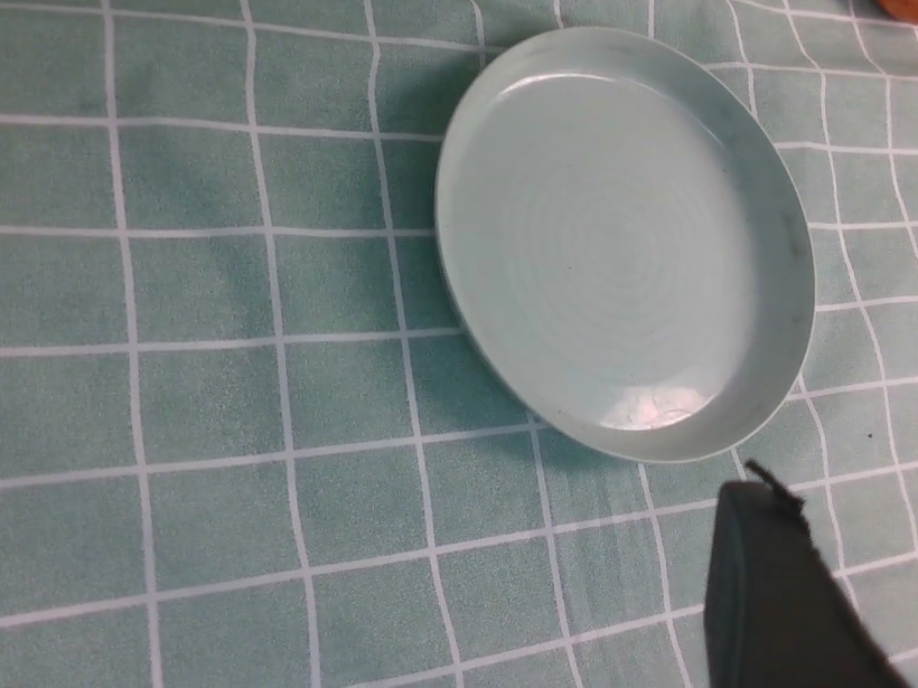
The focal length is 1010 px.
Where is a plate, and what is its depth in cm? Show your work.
Position in the image: (624, 236)
Endpoints: (518, 44), (730, 446)
Span in pixels = √((730 - 518)² + (446 - 44)²) = 454 px
Real span ≈ 18.8 cm
Distance = focal length · real span / span in pixels = 1010 · 18.8 / 454 = 41.8 cm
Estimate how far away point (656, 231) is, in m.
0.440
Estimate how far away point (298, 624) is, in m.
0.327
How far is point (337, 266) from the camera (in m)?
0.366
